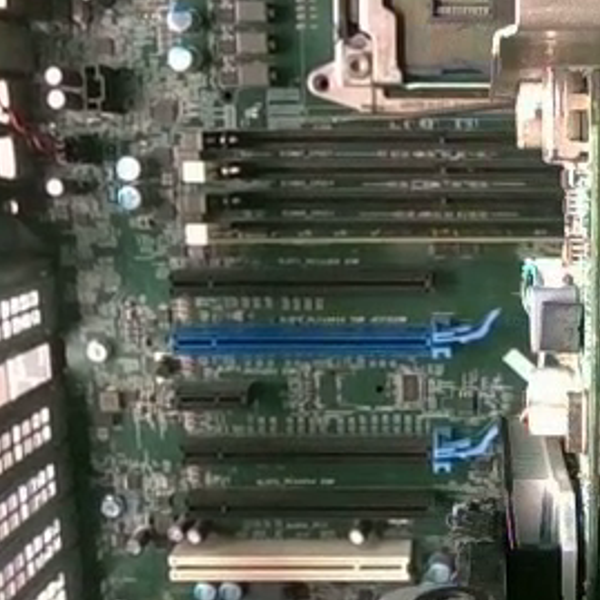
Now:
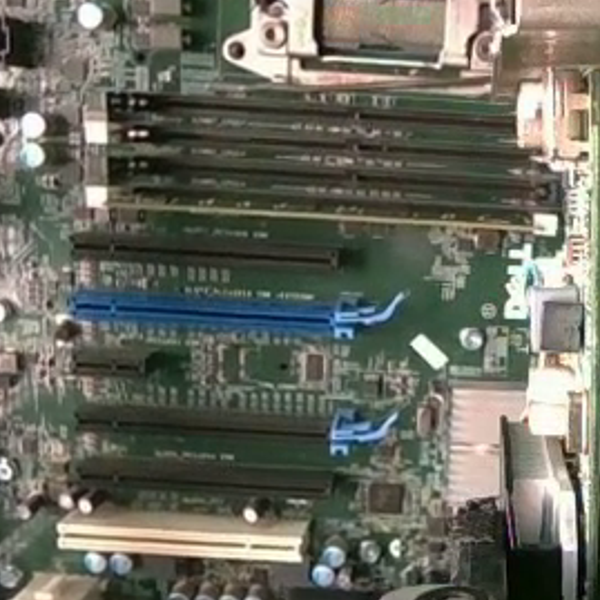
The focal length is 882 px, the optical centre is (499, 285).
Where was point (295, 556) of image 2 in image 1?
[402, 575]
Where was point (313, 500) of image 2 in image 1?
[413, 519]
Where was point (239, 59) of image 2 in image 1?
[324, 91]
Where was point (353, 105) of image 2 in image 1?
[437, 130]
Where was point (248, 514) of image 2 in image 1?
[354, 536]
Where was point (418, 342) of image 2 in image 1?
[511, 357]
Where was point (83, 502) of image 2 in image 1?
[192, 534]
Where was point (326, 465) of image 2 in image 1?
[425, 483]
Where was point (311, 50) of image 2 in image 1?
[395, 78]
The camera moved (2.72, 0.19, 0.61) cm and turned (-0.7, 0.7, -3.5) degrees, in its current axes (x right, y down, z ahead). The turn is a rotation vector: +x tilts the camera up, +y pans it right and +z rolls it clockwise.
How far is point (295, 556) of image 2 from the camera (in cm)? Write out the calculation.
In image 1: (402, 575)
Lens distortion: small
Without the rotation = (402, 575) rotated by (0.7, -0.7, 3.5) degrees = (374, 557)
Disparity in x = 374 - 295 = 79 px
Pixels from centre = 374 - 499 = -125 px
Depth = (focal length * move right - pixels from centre * move ahead) / disparity = (882 * 2.72 - (-125) * 0.61) / 79 = (2399.04 - (-76.25)) / 79 = 2475.29 / 79 = 31.3 cm
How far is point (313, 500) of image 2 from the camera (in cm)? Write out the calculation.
In image 1: (413, 519)
Lens distortion: small
Without the rotation = (413, 519) rotated by (0.7, -0.7, 3.5) degrees = (389, 502)
Disparity in x = 389 - 313 = 76 px
Pixels from centre = 389 - 499 = -110 px
Depth = (focal length * move right - pixels from centre * move ahead) / disparity = (882 * 2.72 - (-110) * 0.61) / 76 = (2399.04 - (-67.1)) / 76 = 2466.14 / 76 = 32.4 cm
